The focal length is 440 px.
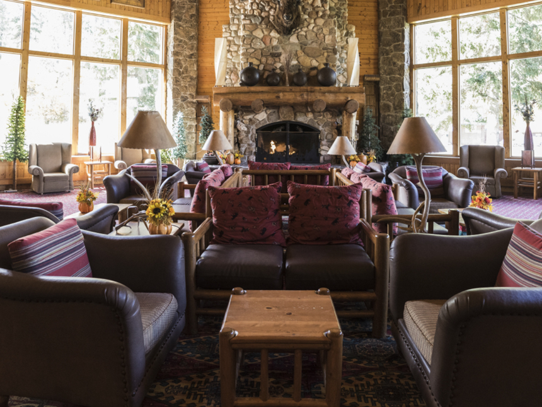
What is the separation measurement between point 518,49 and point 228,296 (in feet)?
30.7

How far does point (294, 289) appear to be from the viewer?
266cm

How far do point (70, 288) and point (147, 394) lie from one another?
0.73m

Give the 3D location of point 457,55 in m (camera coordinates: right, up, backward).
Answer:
(4.26, 3.37, -9.99)

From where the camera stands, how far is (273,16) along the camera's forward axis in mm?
9916

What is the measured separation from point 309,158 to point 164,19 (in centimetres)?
490

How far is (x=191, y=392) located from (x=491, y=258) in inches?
62.8

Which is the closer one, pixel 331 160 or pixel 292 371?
pixel 292 371

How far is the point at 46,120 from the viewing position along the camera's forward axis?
983 cm

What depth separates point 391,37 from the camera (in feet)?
34.3

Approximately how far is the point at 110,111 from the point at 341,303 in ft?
29.9

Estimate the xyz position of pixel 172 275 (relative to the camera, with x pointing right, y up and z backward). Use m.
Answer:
(-0.51, -0.37, -2.32)

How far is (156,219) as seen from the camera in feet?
9.76

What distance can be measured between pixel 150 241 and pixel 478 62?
963cm

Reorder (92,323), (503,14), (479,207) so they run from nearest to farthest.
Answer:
(92,323) → (479,207) → (503,14)

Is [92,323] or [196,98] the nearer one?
[92,323]

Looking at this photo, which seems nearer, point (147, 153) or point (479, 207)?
point (479, 207)

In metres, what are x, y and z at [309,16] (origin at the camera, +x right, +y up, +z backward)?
(0.87, 4.23, -10.01)

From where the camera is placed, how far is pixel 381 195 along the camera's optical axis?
3.54 meters

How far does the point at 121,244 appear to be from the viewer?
2.36 metres

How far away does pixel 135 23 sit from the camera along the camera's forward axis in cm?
1064

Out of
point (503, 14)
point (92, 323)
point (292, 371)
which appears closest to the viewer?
point (92, 323)

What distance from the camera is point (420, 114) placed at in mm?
10499
